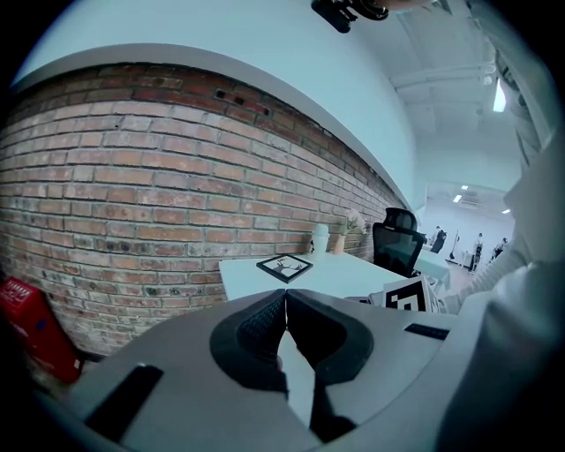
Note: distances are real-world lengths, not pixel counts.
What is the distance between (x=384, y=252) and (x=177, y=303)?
1.472 m

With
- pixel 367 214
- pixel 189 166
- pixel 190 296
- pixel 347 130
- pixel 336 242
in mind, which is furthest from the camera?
pixel 367 214

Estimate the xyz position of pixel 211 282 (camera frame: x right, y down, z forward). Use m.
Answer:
(-0.284, 0.227, 0.473)

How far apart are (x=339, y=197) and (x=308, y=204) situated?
0.871 ft

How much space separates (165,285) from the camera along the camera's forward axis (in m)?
0.376

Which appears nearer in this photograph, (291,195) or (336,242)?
(291,195)

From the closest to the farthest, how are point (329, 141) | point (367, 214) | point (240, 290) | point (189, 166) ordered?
point (240, 290)
point (189, 166)
point (329, 141)
point (367, 214)

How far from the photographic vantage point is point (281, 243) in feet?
2.029

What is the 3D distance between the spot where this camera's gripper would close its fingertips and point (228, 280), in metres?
0.332

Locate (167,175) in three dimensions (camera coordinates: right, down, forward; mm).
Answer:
(-365, -159, 330)

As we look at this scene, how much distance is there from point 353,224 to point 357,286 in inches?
15.32

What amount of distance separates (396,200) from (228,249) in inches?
86.25

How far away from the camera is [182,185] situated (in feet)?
1.192

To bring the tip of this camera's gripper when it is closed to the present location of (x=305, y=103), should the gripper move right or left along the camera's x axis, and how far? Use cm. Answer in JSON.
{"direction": "right", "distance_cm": 8.1}

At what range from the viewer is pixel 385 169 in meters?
0.825

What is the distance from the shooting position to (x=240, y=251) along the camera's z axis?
519 mm

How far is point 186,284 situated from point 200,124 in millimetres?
581

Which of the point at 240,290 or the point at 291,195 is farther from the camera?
the point at 291,195

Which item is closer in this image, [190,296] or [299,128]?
[190,296]

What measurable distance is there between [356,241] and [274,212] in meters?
0.816

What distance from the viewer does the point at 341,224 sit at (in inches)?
33.64

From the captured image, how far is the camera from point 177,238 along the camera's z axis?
38.4 centimetres

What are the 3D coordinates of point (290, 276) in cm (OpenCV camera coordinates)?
(2.5, 17.6, 43.8)

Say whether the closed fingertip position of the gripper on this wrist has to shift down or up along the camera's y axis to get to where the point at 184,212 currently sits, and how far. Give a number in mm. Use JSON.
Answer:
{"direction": "up", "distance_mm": 96}

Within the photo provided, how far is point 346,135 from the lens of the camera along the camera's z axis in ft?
1.897

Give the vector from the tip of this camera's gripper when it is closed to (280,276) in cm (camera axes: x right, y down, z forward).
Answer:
(-1.6, 11.9, 32.0)

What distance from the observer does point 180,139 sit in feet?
1.061
